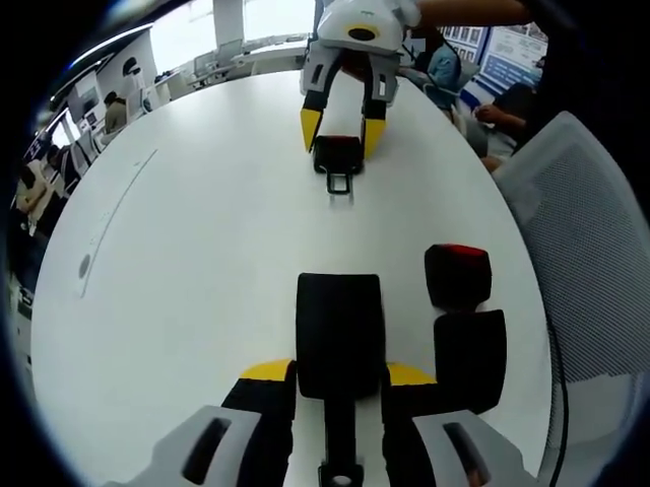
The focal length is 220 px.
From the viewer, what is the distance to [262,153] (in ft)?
0.746

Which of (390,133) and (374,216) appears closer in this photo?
(374,216)

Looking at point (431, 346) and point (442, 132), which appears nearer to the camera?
point (431, 346)

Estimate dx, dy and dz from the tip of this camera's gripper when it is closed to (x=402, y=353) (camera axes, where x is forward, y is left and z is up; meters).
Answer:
(0.020, -0.044, -0.007)

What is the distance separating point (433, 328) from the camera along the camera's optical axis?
0.143 m

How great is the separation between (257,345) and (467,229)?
8.51 inches

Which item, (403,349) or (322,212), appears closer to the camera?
(403,349)

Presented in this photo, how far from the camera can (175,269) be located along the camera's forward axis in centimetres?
15.6

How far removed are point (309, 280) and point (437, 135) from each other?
31.5 cm

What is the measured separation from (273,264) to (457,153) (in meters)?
0.295

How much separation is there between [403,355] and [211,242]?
182 millimetres

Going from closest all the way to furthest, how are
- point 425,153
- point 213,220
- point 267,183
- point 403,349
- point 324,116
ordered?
point 403,349, point 213,220, point 267,183, point 425,153, point 324,116

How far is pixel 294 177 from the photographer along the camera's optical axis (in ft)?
0.681

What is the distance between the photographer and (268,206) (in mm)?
189

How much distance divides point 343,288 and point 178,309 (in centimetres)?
13.8

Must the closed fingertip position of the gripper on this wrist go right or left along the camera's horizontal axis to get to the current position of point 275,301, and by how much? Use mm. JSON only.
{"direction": "left", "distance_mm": 46}

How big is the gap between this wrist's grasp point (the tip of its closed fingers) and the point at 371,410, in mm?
47

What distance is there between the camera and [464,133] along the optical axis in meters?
0.794

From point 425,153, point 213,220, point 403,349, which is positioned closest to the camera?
point 403,349

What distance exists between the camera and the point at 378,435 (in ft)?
0.353

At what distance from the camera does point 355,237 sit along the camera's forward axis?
0.177 metres

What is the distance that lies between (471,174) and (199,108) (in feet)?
1.851

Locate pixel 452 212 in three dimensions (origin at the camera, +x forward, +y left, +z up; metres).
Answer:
(0.196, -0.123, 0.049)

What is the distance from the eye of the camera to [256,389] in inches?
2.85

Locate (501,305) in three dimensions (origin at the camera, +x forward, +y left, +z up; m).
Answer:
(0.151, -0.154, -0.043)

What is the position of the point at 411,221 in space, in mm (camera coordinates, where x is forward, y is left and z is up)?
(187, -71, 35)

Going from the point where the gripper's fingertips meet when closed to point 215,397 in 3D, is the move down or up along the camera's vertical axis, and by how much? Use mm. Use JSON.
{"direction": "down", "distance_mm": 40}
